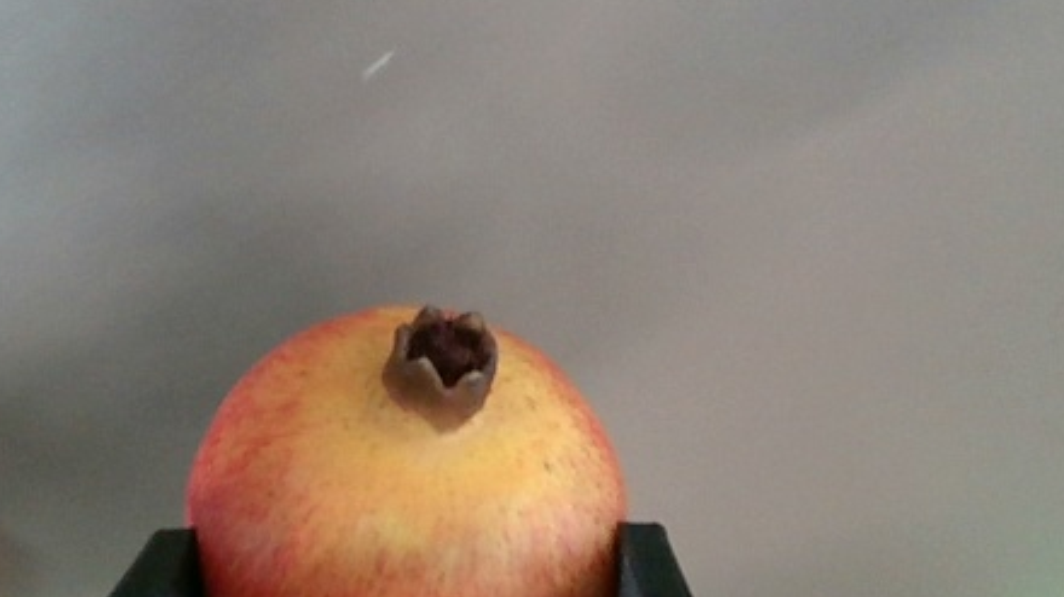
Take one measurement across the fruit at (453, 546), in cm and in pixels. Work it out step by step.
Real span ≈ 6.4 cm
Edges: (199, 546), (615, 546)
Span in pixels = 615 - 199 = 416 px
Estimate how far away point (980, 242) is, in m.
0.335
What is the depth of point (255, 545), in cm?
13.3
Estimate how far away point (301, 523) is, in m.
0.131
